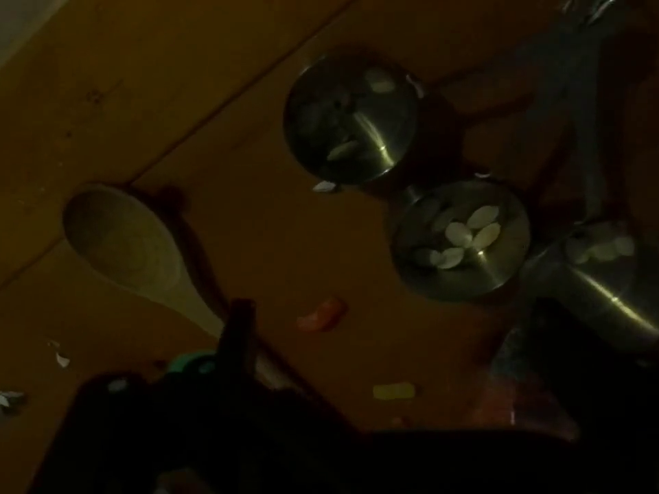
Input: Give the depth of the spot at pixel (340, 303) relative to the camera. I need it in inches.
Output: About 12.5 inches
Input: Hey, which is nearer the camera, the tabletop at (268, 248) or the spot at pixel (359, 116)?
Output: The spot at pixel (359, 116)
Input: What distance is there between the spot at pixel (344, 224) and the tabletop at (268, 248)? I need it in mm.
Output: About 47 millimetres
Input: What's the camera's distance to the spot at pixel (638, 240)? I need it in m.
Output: About 0.297 metres
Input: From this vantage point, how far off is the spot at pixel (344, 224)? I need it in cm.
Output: About 29.1 centimetres
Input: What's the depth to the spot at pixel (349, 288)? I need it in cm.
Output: About 31.3 centimetres
